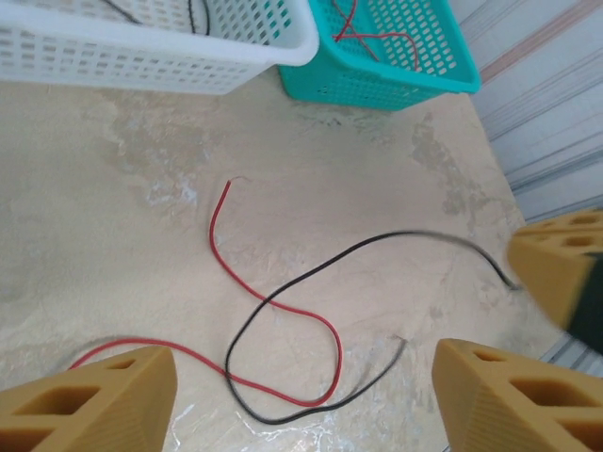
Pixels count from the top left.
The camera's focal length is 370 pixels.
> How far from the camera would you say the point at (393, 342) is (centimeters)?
37.8 cm
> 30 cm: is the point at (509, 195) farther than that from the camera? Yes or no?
Yes
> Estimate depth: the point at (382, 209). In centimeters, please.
43.6 cm
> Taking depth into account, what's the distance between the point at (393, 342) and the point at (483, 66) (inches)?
23.8 in
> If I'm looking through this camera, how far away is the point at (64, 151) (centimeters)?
26.7 cm
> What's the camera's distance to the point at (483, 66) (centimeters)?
71.0 cm
